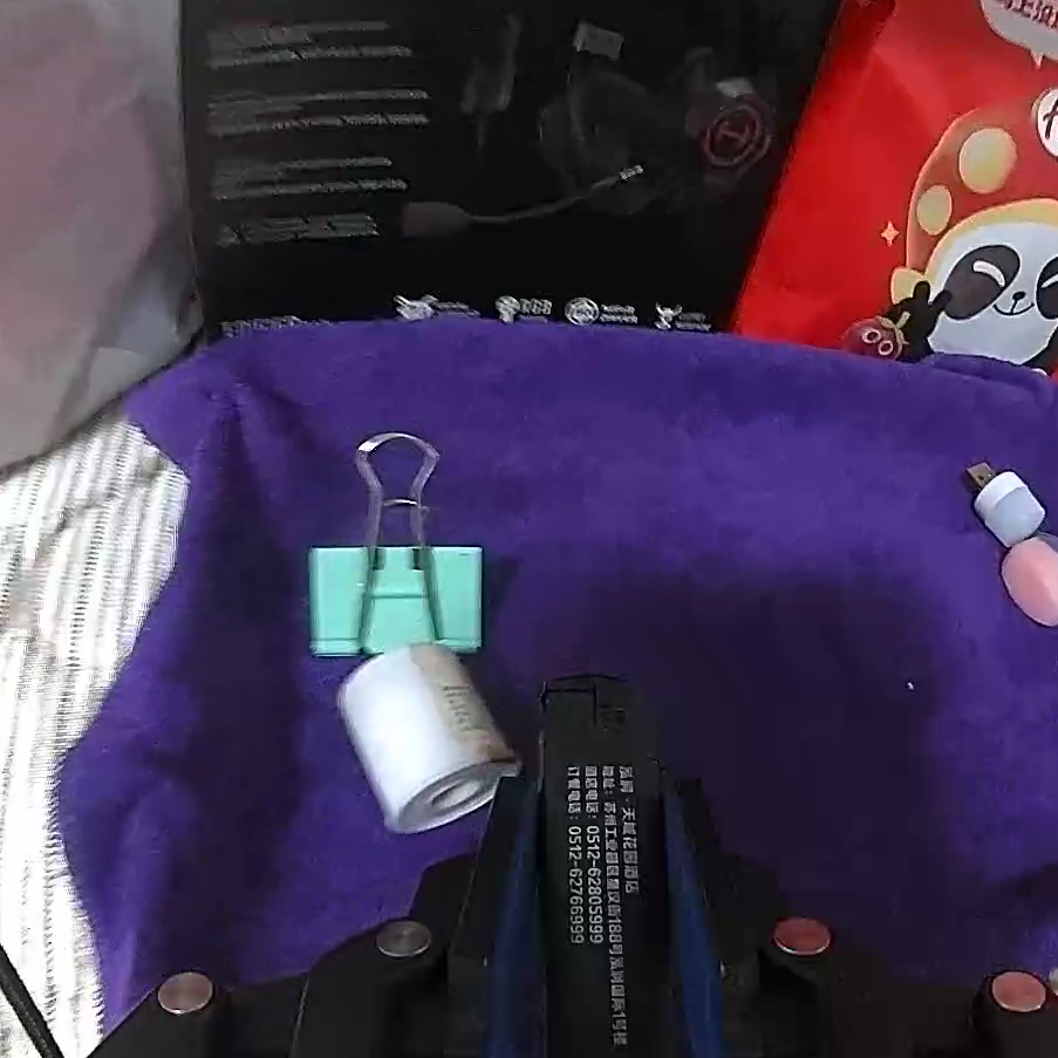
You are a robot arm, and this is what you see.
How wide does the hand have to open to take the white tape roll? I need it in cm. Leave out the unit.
2.8
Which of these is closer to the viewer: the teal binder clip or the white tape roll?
white tape roll
